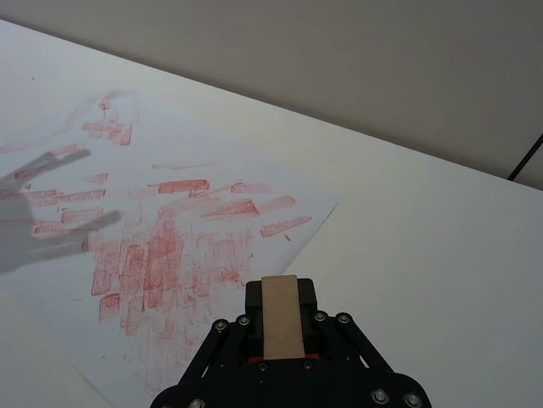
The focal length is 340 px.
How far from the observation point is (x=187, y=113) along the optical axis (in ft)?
1.161

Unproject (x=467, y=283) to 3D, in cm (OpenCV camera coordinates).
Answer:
(13.6, 5.5, 23.1)

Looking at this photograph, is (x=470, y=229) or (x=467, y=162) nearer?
(x=470, y=229)

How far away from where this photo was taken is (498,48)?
23.5cm

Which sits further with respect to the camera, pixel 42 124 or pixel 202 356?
pixel 42 124

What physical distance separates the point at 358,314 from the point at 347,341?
0.303 ft

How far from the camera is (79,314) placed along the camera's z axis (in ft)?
0.716

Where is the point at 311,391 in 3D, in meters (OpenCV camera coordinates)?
(0.012, 0.056, 0.099)

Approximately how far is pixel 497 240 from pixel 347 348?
0.188 m

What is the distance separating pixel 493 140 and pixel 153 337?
302 millimetres

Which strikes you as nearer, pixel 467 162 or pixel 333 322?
pixel 333 322

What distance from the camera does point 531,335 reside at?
209 millimetres

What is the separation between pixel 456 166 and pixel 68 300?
0.325 metres

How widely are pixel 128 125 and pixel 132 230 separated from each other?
0.135m

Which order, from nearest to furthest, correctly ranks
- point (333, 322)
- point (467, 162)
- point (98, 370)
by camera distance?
1. point (333, 322)
2. point (98, 370)
3. point (467, 162)

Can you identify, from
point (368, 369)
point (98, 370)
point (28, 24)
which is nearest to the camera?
point (368, 369)

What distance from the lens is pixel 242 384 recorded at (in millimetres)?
103

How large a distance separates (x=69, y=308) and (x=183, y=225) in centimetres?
9.5

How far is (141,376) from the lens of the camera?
0.637 feet

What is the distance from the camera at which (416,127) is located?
1.010 feet

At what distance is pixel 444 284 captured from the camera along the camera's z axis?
23.1 cm

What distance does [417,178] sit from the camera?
0.288 meters

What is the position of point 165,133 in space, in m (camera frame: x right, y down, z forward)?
(-0.105, -0.070, 0.333)
